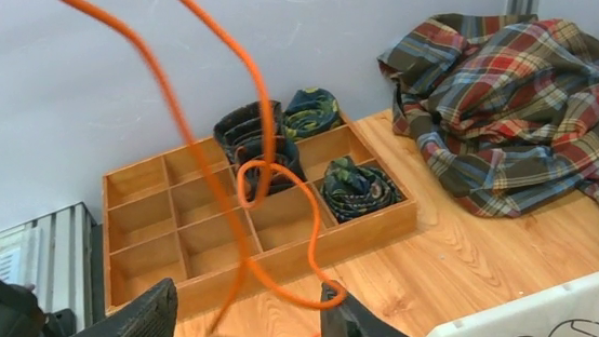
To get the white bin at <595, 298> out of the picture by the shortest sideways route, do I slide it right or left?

Right.

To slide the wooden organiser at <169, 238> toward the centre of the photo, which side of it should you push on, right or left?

Left.

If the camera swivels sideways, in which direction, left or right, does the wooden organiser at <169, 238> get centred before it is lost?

Left.

